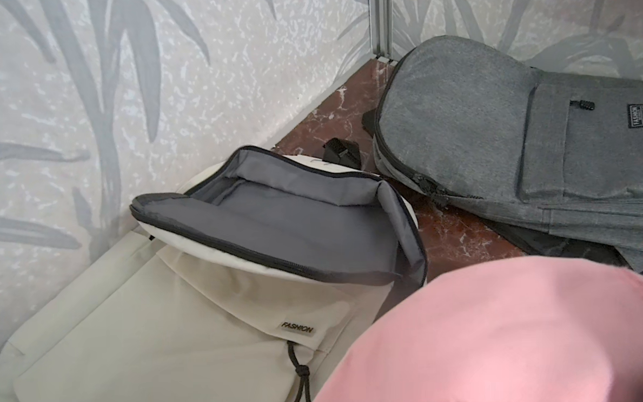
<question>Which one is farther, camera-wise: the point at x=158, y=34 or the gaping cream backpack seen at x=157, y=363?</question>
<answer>the point at x=158, y=34</answer>
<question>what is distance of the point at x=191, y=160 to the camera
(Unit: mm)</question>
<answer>531 millimetres</answer>
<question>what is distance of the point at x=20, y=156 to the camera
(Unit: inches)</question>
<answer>15.4 inches</answer>
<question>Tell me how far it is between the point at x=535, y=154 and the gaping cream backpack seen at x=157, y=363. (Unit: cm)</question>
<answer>50.2 centimetres</answer>
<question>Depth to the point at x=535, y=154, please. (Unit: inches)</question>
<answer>18.5 inches</answer>
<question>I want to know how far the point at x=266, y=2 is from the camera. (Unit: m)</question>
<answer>0.545 metres</answer>
